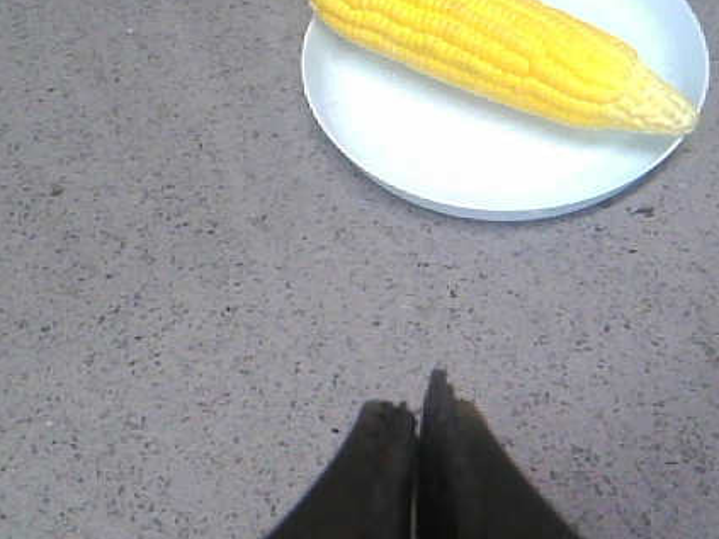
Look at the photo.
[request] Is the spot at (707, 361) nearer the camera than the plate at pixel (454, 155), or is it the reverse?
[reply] The spot at (707, 361)
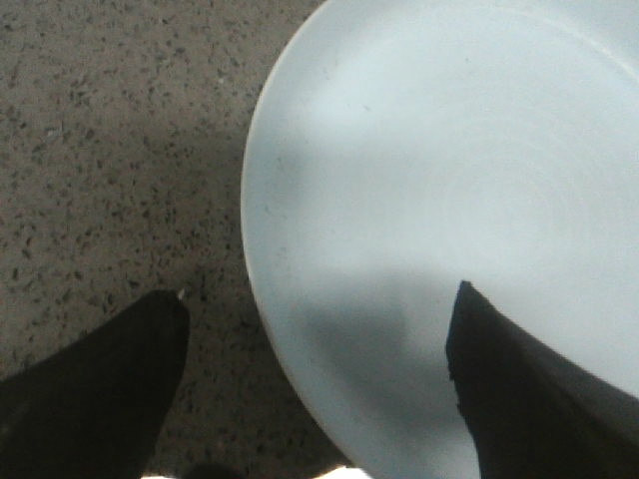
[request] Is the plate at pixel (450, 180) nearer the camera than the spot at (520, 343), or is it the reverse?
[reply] The spot at (520, 343)
